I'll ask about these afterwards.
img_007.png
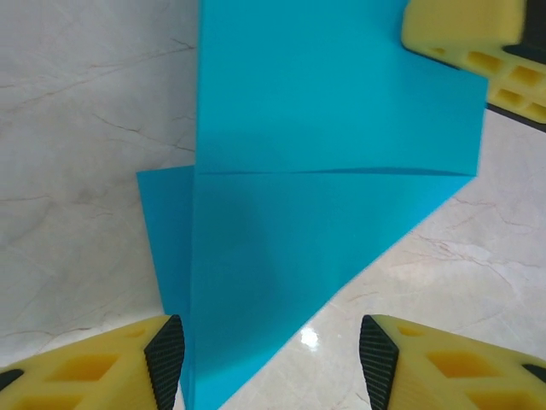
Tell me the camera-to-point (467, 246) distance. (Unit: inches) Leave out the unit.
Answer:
7.8
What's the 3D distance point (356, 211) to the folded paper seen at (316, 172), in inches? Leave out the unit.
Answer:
0.9
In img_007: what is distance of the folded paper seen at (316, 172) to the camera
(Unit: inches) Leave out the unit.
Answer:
4.8
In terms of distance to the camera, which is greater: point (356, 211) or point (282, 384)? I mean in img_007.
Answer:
point (282, 384)
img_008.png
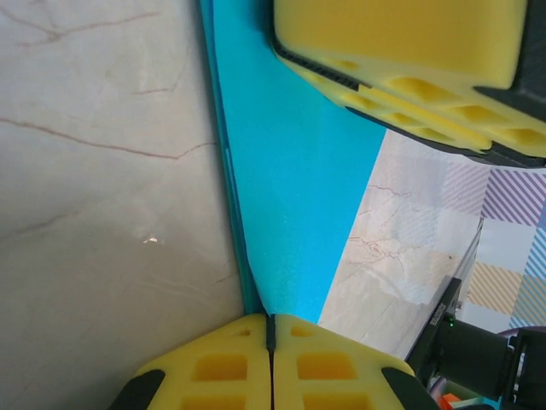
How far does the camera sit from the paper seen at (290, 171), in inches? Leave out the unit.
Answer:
3.5
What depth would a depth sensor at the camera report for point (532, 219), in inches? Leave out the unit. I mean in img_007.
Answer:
8.7
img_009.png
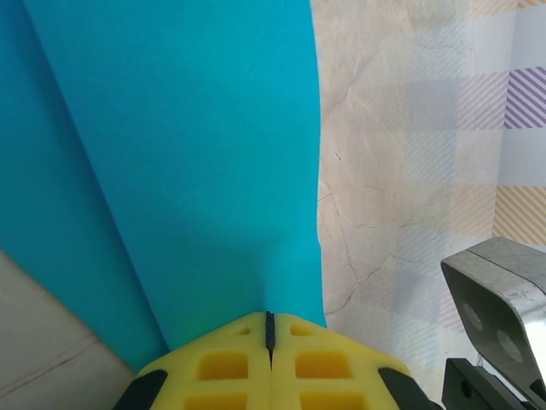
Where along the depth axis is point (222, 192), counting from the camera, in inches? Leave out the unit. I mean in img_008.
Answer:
2.9
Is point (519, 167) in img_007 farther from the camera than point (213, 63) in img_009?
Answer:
Yes.
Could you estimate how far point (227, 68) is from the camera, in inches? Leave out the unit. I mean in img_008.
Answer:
2.6
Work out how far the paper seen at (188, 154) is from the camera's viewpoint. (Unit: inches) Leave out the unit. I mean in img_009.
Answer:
2.9
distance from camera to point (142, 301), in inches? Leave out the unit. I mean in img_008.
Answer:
2.5
